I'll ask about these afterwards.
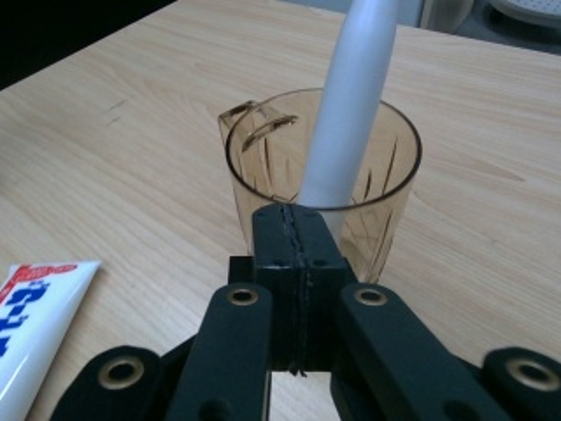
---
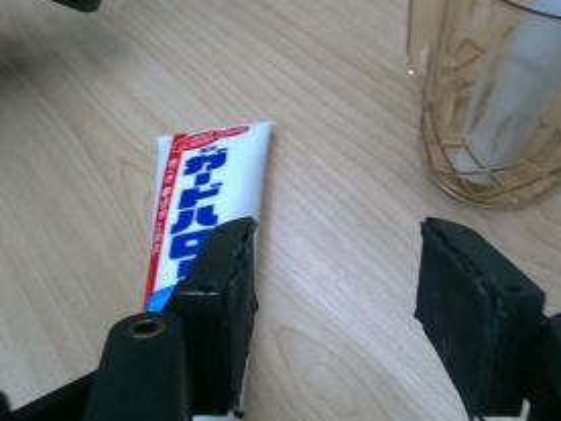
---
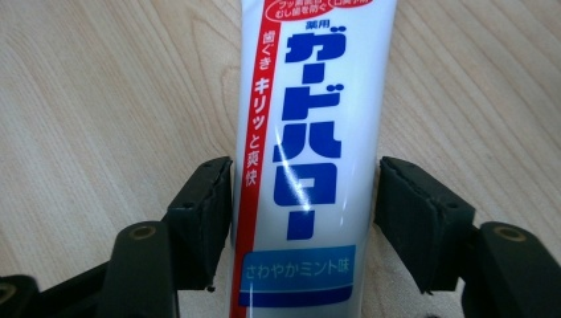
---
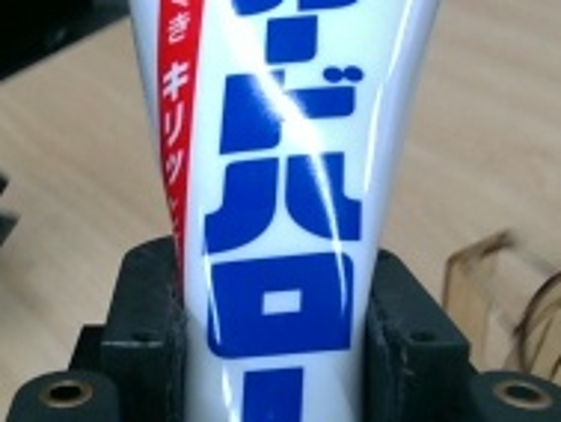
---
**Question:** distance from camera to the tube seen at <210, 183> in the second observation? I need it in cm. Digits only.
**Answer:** 19.7

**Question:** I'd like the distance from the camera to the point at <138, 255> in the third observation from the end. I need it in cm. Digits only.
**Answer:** 21.3

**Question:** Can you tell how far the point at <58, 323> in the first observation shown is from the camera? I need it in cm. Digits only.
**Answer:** 19.7

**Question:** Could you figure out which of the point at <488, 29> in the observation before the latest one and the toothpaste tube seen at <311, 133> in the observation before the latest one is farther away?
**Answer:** point at <488, 29> in the observation before the latest one

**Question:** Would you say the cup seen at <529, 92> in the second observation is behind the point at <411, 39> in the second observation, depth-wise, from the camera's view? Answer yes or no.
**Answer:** no

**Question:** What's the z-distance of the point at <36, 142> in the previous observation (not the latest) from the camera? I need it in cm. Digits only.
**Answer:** 12.4

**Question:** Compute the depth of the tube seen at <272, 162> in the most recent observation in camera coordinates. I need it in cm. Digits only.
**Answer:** 8.4

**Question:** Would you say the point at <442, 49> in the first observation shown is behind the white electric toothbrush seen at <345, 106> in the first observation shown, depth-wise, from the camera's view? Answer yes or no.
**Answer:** yes

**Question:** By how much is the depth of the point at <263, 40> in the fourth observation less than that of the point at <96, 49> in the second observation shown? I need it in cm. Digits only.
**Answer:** 20.4

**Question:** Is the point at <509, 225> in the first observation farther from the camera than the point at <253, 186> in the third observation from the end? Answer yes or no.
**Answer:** yes

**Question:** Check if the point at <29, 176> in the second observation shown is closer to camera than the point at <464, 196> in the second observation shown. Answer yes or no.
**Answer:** no

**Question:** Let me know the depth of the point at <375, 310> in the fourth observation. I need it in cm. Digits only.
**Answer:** 8.4

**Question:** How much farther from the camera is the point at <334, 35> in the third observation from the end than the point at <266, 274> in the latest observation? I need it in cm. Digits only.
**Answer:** 18.1

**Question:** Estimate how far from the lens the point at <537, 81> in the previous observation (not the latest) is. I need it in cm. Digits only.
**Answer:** 10.9

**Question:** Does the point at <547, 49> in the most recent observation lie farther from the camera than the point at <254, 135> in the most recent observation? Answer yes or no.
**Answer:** yes

